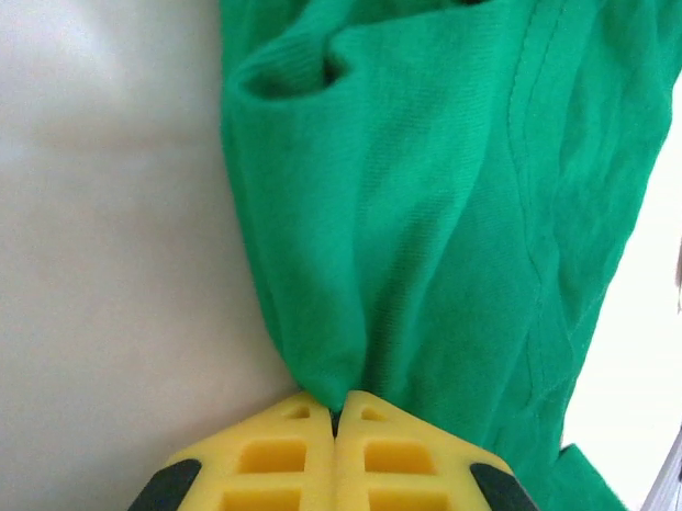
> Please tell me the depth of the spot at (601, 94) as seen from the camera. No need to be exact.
Roughly 15 cm from the viewpoint.
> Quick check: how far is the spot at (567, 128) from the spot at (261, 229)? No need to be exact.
It's about 12 cm.
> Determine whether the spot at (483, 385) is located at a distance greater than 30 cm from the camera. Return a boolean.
false
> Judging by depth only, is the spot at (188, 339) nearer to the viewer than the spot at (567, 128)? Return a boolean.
true
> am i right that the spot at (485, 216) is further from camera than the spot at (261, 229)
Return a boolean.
true
